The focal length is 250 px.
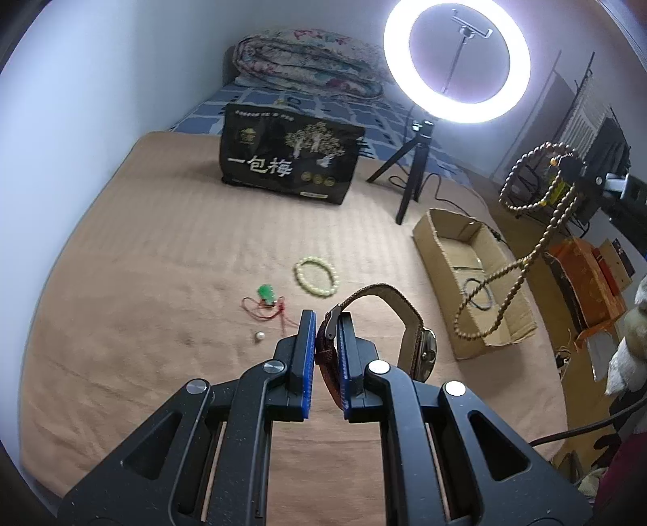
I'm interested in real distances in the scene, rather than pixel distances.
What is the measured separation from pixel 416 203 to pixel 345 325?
0.49m

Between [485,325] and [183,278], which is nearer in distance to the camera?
[183,278]

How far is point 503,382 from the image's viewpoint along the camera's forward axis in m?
0.28

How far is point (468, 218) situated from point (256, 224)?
39.5 cm

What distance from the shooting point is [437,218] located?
0.42 m

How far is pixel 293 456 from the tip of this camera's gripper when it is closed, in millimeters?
178

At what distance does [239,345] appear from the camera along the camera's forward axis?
9.85 inches

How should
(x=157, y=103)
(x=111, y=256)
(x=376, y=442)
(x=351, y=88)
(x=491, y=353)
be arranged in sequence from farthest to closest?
(x=351, y=88)
(x=157, y=103)
(x=491, y=353)
(x=111, y=256)
(x=376, y=442)

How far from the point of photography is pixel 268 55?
2.551 ft

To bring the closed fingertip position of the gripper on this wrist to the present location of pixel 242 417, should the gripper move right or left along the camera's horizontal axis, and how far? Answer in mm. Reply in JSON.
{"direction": "left", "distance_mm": 22}

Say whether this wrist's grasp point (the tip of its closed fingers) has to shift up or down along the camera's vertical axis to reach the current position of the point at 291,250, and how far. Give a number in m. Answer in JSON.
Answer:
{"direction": "up", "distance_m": 0.042}

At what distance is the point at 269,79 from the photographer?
86.8 cm

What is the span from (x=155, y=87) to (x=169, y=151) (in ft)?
0.68

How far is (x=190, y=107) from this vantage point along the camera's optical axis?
2.123ft

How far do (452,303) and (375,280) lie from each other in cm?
11.8

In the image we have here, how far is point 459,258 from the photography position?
1.405 ft

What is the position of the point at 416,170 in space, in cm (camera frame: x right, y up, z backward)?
(17.0, 15.7, -42.0)

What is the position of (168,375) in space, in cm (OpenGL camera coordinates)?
(-16.5, -12.7, -20.3)

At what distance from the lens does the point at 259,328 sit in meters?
0.27

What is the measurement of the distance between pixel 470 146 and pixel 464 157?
117mm

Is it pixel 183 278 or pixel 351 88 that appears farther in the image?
pixel 351 88

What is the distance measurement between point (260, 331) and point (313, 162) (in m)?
0.28

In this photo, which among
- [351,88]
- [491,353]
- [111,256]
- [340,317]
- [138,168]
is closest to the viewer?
[340,317]

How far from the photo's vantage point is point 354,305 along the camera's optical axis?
319mm

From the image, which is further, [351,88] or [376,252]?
[351,88]

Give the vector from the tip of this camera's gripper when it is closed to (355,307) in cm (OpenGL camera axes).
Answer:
(4.0, -3.3, -18.6)

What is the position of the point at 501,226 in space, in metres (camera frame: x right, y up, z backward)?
(1.147, 0.186, -1.312)
